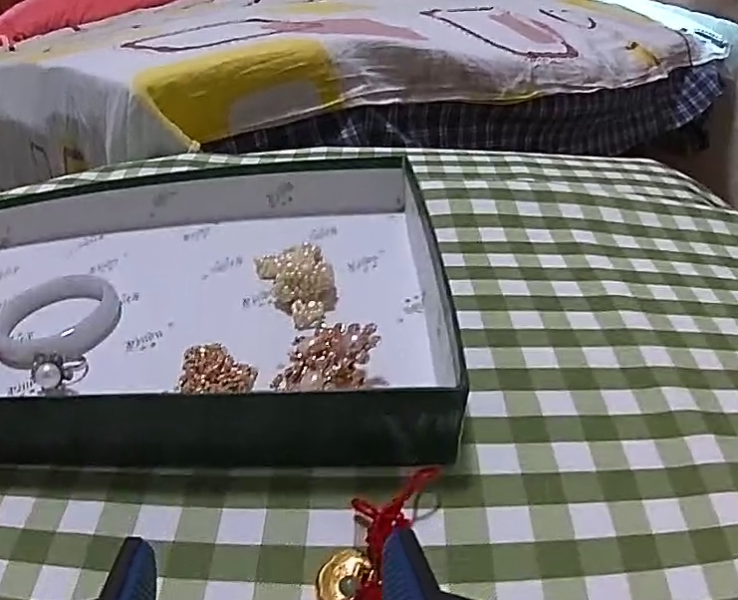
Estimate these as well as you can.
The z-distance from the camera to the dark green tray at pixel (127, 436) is 19.2 centimetres.
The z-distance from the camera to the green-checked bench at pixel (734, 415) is 22.5 centimetres.
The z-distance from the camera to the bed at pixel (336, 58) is 63.1 centimetres.
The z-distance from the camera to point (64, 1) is 177.5 centimetres.
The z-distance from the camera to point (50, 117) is 71.0 centimetres.
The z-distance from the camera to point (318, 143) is 64.7 centimetres.
